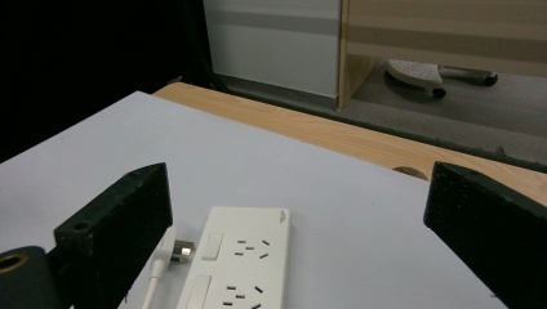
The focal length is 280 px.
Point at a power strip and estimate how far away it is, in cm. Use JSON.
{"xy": [238, 268], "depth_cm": 24.5}
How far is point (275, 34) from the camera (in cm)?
149.7
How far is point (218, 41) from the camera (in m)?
1.714
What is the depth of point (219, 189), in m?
0.354
